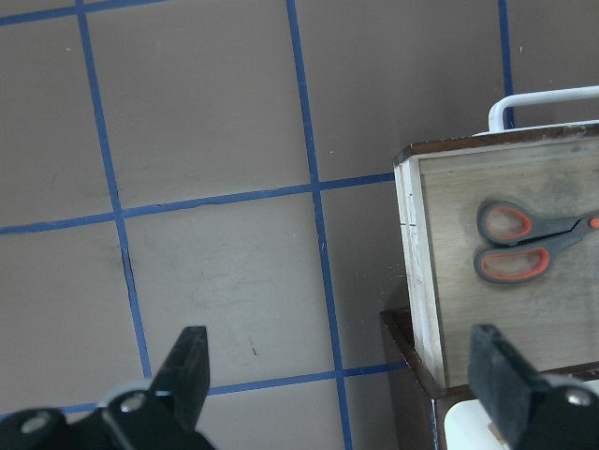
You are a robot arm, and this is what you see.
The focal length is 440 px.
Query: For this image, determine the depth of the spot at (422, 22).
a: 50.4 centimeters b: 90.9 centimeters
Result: a
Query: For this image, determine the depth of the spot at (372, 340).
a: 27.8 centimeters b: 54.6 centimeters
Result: b
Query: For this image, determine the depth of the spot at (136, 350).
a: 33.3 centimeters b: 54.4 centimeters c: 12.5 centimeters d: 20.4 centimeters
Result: b
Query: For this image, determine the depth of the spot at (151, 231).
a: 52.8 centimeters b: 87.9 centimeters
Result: a
